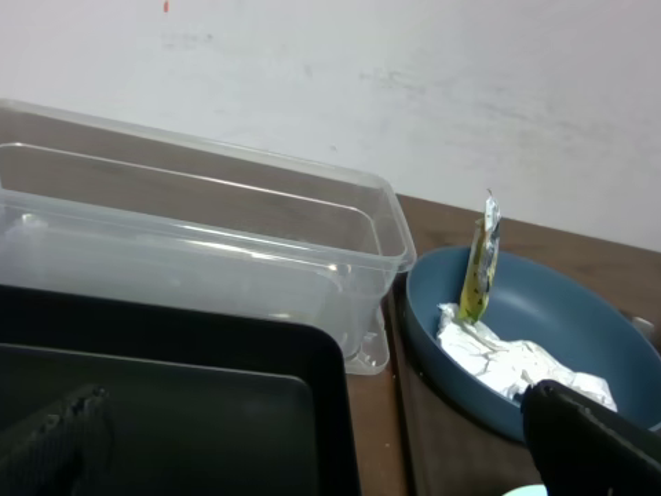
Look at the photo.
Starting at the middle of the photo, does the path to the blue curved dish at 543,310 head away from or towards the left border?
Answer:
away from
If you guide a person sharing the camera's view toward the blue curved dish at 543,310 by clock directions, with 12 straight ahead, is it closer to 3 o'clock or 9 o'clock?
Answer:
3 o'clock
